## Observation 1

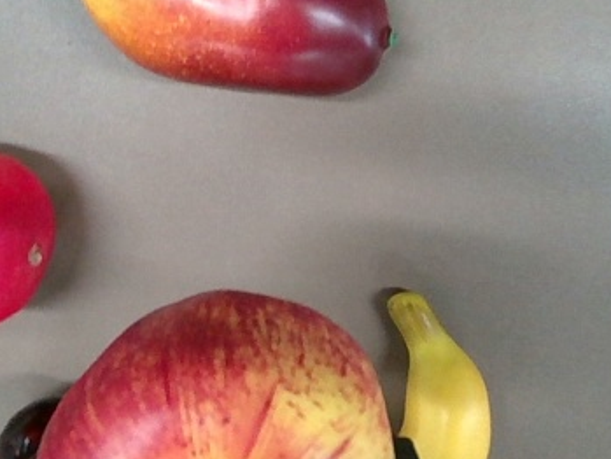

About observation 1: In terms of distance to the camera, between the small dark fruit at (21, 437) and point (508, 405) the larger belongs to point (508, 405).
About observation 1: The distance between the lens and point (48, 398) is 29.6 centimetres.
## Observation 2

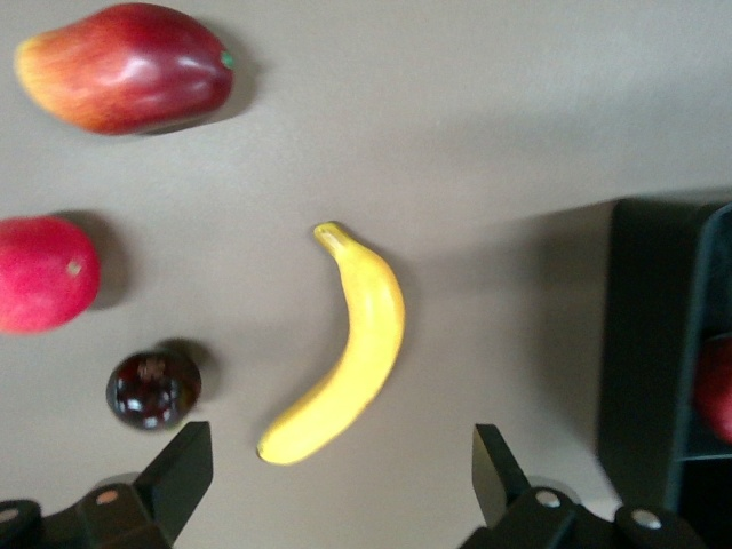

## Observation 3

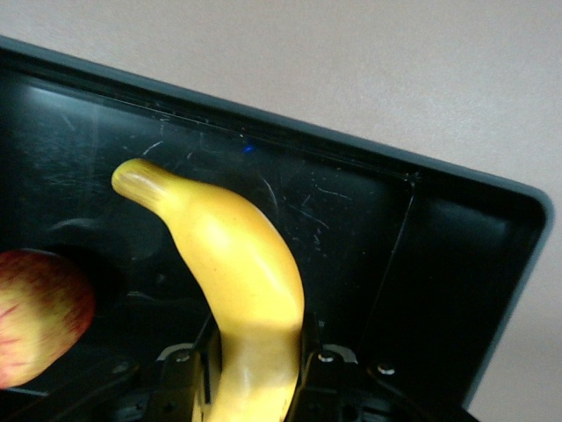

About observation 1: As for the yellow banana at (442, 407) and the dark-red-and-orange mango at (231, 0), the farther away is the yellow banana.
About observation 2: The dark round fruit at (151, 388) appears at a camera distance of 29.9 centimetres.
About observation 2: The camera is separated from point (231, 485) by 38.3 centimetres.
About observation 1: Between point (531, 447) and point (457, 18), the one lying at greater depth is point (531, 447).
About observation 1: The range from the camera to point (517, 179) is 30.9 centimetres.
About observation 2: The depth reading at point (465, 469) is 37.5 centimetres.
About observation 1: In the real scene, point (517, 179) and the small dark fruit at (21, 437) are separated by 24.3 centimetres, point to point.
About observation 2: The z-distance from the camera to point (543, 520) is 9.6 centimetres.
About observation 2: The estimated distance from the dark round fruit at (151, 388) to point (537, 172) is 30.2 centimetres.
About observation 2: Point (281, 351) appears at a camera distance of 34.4 centimetres.
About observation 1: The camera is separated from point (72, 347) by 31.8 centimetres.
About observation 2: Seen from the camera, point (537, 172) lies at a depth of 30.2 centimetres.
